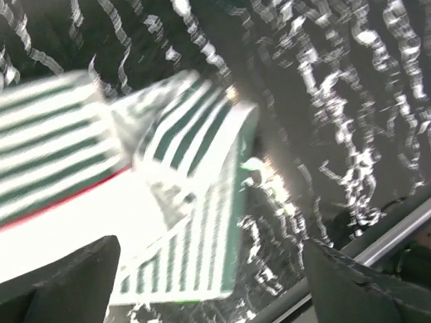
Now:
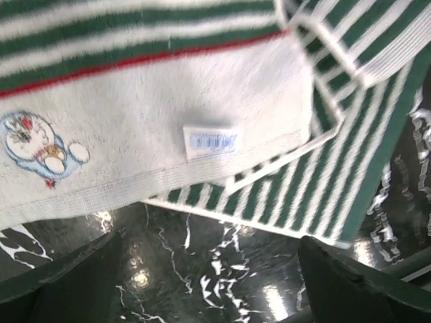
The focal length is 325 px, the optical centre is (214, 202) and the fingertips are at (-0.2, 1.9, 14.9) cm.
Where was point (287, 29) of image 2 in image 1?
[127, 166]
